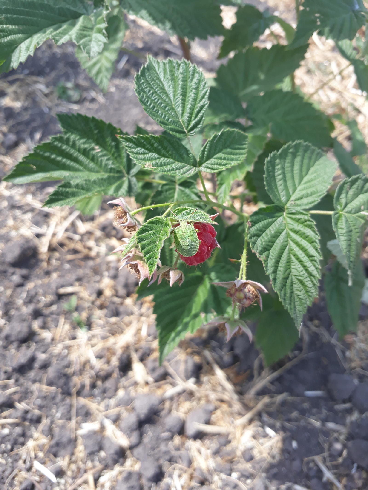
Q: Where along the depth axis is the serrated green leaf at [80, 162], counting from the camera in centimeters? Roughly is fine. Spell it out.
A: twenty-three centimetres
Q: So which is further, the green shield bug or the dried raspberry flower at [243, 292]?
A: the dried raspberry flower
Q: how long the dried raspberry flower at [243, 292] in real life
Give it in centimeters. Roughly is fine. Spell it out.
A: two centimetres
